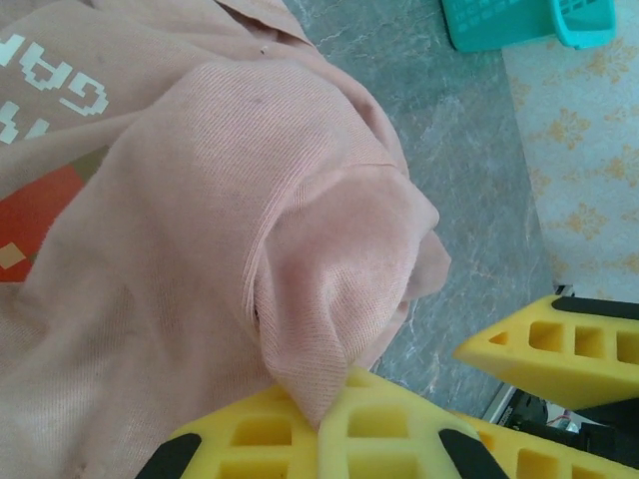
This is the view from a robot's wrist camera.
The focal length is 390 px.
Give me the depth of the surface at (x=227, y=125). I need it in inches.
3.5
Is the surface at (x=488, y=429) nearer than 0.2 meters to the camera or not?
Yep
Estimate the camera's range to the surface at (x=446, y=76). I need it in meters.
0.400
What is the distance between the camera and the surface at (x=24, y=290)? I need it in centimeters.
12.5
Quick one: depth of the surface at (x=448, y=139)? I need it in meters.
0.393
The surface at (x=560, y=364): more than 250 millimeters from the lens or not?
Nope
